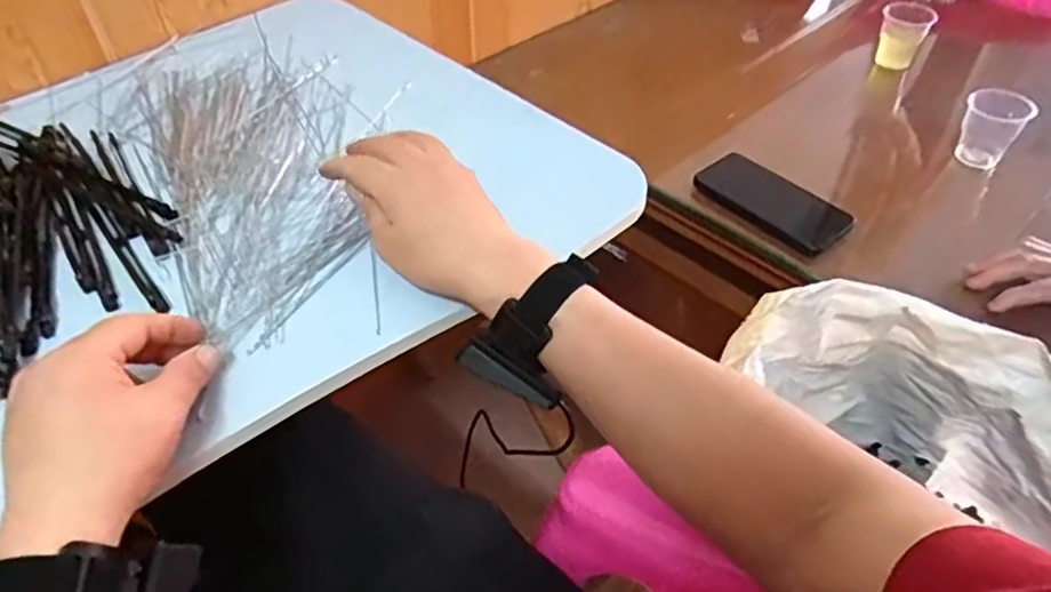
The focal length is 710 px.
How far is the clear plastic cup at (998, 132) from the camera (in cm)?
80.9
